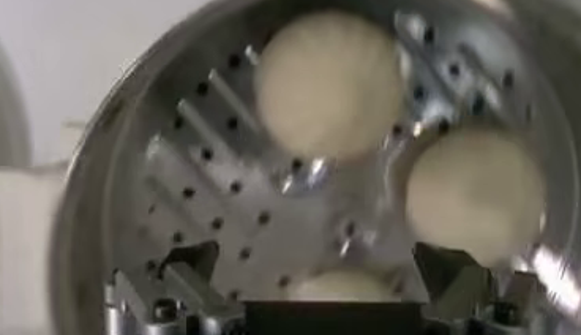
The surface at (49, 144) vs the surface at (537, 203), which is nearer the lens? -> the surface at (537, 203)
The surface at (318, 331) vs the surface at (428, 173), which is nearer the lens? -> the surface at (318, 331)
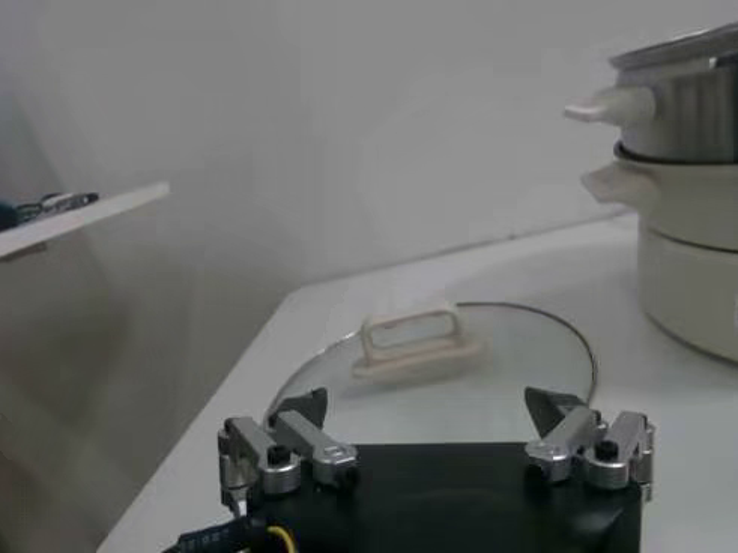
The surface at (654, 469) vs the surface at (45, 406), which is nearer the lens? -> the surface at (654, 469)
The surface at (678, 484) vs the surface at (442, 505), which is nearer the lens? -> the surface at (442, 505)
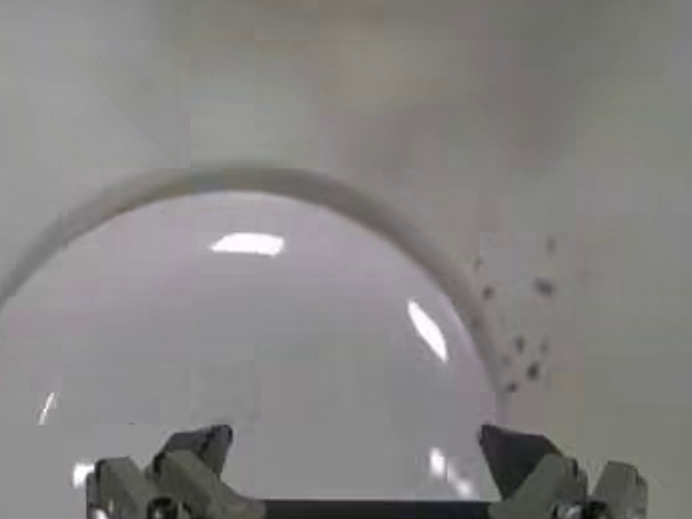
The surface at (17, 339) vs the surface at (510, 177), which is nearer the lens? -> the surface at (17, 339)
